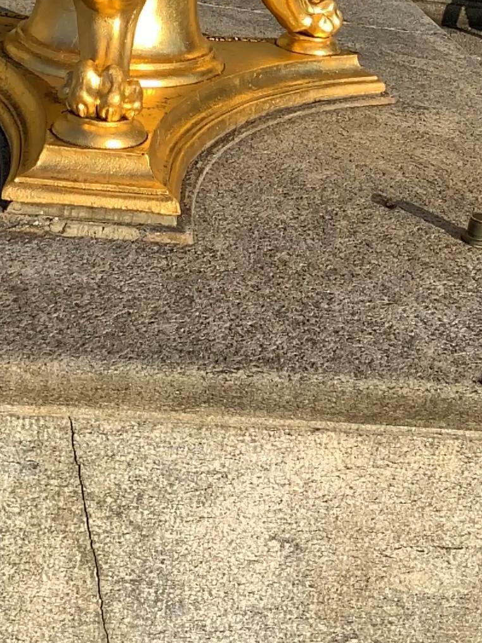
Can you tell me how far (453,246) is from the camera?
3.88 feet

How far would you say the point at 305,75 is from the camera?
158 cm

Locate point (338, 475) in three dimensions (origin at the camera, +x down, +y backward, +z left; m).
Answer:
(0.17, -1.13, -0.11)

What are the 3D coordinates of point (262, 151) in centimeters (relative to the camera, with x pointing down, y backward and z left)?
(-23, -138, -3)

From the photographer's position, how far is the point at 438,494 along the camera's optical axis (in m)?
1.16

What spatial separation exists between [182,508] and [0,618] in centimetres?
26

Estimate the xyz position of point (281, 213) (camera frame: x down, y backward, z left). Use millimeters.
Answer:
(-130, -1213, -49)

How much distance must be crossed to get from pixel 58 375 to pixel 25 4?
0.94 m

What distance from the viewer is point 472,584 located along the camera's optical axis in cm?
123

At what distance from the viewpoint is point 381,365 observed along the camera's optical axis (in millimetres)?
944

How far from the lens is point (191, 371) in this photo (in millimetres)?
914

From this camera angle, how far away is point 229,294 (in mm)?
1024

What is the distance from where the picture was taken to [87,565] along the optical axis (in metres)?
1.18

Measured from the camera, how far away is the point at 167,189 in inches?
45.1
